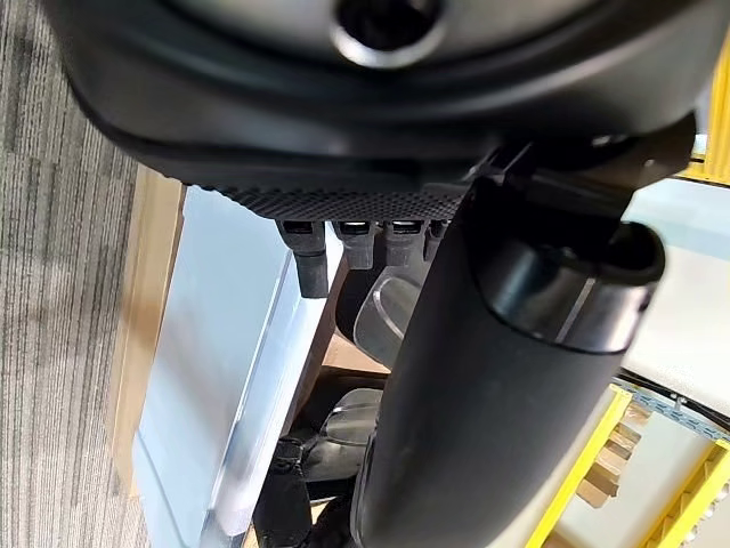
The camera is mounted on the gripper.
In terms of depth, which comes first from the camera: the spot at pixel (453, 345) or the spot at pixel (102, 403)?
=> the spot at pixel (453, 345)
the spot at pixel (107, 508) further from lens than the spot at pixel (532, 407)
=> yes
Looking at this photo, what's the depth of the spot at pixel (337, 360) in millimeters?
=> 363 mm
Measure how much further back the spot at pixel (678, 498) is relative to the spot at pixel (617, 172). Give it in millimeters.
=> 1166 mm
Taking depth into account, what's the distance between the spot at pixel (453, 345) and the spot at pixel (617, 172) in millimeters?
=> 37 mm
